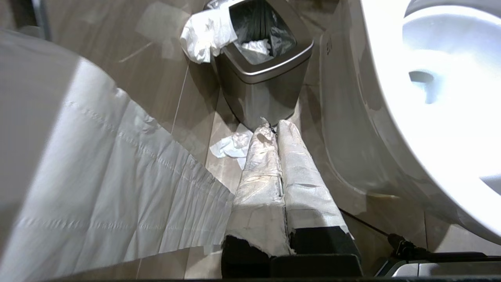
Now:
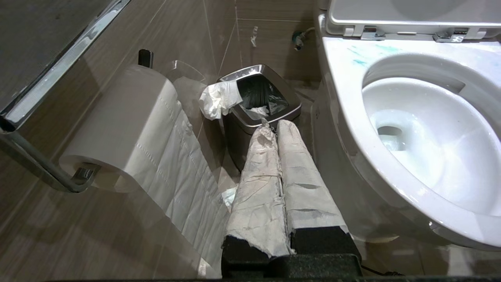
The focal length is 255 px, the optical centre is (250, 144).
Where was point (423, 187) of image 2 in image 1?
[471, 178]
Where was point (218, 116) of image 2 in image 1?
[207, 59]
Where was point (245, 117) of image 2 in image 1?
[241, 60]
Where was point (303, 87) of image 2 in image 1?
[312, 10]
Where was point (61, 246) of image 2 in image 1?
out of view
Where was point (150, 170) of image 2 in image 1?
[73, 241]
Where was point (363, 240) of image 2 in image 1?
[364, 193]
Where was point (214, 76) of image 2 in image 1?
[200, 1]
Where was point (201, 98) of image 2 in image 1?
[183, 36]
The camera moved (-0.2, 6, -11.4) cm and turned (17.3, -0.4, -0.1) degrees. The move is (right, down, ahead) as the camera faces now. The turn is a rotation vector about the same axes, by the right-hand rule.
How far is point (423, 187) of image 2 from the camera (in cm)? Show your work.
Match in image 1: (471, 178)
Lens distortion: small
Corrected for the turn = (471, 178) rotated by (-17.3, 0.4, 0.1) degrees = (495, 263)
Shift in y = 263 - 187 = 76 px
Pixels from centre = 263 - 144 = 119 px
Depth = (focal length × move down - pixels from centre × move ahead) / shift = (255 × 6 - 119 × (-11.4)) / 76 = (1530 - (-1356.6)) / 76 = 2886.6 / 76 = 38.0 cm
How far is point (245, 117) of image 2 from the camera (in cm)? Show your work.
Match in image 1: (241, 60)
Lens distortion: small
Corrected for the turn = (241, 60) rotated by (-17.3, 0.4, 0.1) degrees = (243, 140)
Shift in y = 140 - 117 = 23 px
Pixels from centre = 140 - 144 = -4 px
Depth = (focal length × move down - pixels from centre × move ahead) / shift = (255 × 6 - (-4) × (-11.4)) / 23 = (1530 - 45.6) / 23 = 1484.4 / 23 = 64.5 cm
